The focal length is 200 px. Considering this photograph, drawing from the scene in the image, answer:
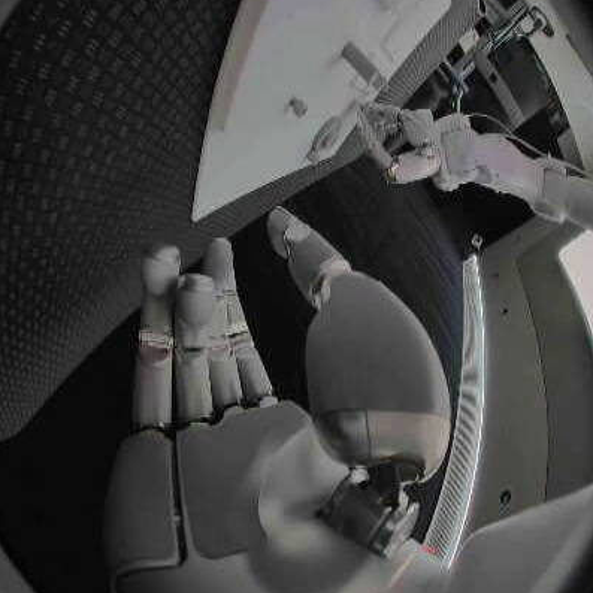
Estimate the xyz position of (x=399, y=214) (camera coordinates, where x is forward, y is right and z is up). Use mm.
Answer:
(1823, 1043, 646)

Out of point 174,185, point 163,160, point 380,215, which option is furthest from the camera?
point 380,215

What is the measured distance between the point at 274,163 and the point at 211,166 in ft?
0.402

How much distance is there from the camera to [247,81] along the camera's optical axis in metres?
0.100

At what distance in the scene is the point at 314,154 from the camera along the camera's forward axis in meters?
0.333

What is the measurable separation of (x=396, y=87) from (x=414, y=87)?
225 millimetres

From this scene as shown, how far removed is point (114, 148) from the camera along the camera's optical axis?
0.247 feet

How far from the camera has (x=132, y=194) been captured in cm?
11.3

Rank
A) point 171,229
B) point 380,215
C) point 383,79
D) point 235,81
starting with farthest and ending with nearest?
point 380,215 → point 383,79 → point 171,229 → point 235,81

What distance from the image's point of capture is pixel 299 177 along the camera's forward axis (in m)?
0.409

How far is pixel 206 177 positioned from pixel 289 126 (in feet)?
0.358

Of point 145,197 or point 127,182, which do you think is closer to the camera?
point 127,182

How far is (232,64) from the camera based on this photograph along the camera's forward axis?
0.293 feet

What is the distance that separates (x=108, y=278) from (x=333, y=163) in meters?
0.585

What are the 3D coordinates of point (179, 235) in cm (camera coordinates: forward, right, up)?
(21.4, -14.1, 6.0)

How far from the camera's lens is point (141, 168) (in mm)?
104

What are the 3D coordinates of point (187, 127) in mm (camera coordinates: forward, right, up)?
(113, -78, 100)

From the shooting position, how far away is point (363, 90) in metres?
0.259

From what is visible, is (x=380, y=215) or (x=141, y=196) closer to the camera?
(x=141, y=196)

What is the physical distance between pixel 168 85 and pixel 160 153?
0.044 meters

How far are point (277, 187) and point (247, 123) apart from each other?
0.752 ft

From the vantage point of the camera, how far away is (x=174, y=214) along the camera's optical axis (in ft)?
0.578

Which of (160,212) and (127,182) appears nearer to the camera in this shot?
(127,182)
